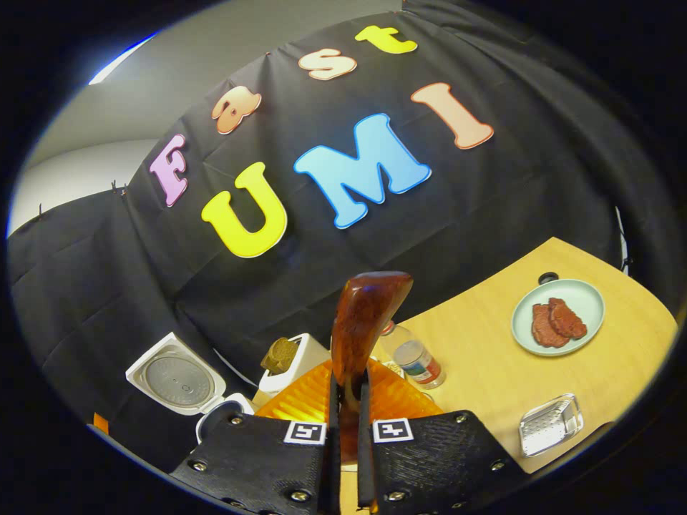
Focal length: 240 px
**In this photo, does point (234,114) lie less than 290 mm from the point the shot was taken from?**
no

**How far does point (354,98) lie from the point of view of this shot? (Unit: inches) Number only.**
22.3

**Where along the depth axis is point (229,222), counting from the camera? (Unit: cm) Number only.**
76.1

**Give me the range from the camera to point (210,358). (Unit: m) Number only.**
1.027

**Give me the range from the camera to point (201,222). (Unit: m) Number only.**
0.783

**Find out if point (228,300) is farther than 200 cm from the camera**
no

